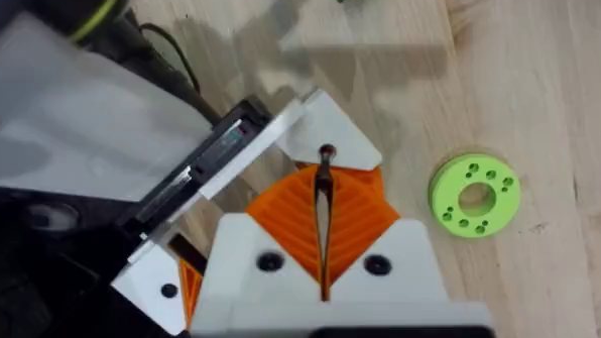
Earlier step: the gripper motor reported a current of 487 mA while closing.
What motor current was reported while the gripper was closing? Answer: 487 mA
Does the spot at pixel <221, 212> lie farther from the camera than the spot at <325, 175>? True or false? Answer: true
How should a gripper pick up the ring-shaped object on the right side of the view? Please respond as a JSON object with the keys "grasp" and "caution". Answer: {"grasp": "Close the fingers on opposite sides of the outer rim, or place one finger in the central hole and the other outside the rim.", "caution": "Use moderate force and keep the ring level while lifting it."}
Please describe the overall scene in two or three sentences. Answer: The view looks down past a gripper with white parts and ribbed orange fingers toward a pale, wood-grained surface. A bright green ring with a central hole and several smaller holes lies on the right. Dark equipment and a blurred pale area occupy the left side.
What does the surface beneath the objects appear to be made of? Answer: Light-coloured wood or a wood-look laminate
